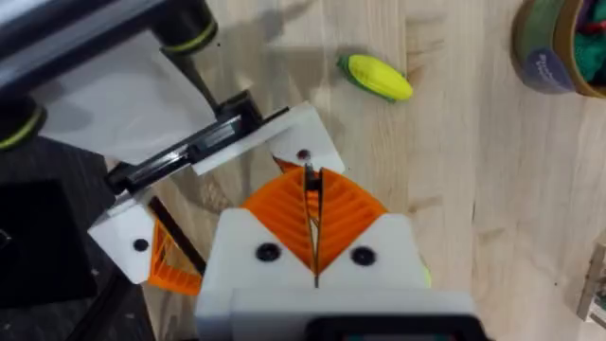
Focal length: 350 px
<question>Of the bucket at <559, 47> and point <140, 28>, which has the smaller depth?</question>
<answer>The nearer one is point <140, 28>.</answer>
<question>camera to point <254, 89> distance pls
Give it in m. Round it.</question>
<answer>Maybe 0.39m.</answer>
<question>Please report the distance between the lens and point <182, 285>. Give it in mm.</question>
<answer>Approximately 260mm.</answer>
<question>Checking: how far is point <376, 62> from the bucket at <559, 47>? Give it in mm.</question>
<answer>171mm</answer>
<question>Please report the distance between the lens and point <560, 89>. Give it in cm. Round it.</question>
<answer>Looks like 39cm.</answer>
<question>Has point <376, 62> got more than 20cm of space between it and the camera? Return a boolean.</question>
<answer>True</answer>
